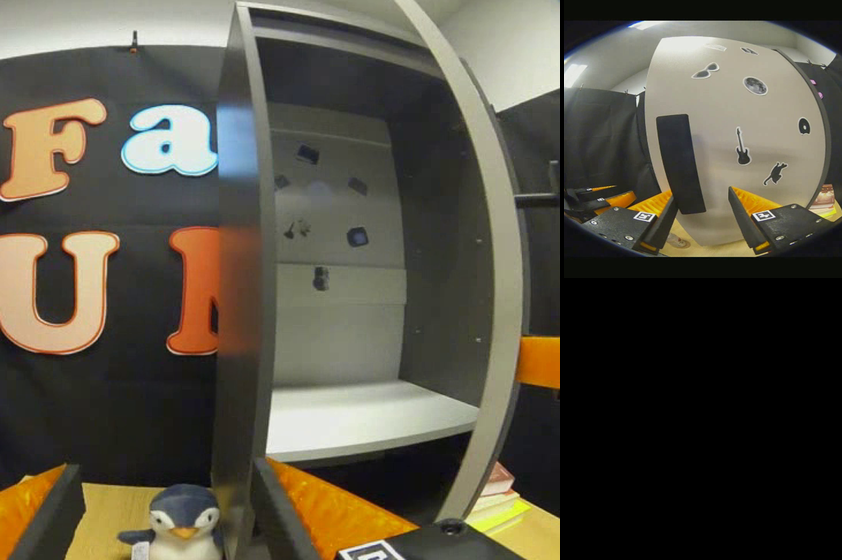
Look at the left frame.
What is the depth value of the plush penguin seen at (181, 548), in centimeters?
39.5 centimeters
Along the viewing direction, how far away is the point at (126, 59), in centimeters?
83.9 centimeters
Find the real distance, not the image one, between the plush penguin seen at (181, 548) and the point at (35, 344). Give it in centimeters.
59.4 centimeters
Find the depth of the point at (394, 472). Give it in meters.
0.615 meters
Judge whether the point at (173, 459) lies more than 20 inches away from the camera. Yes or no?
Yes
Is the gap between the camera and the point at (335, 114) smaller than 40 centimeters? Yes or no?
No
